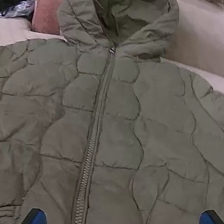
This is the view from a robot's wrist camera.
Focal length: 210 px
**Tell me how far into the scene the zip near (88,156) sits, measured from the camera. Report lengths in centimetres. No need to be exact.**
24

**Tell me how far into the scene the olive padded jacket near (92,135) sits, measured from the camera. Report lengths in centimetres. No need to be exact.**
27

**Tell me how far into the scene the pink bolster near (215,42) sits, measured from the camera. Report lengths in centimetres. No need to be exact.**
59

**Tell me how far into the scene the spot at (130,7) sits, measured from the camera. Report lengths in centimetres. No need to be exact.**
52

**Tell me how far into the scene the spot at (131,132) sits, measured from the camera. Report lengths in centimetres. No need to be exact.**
29

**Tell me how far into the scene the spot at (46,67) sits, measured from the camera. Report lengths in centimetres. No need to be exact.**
34

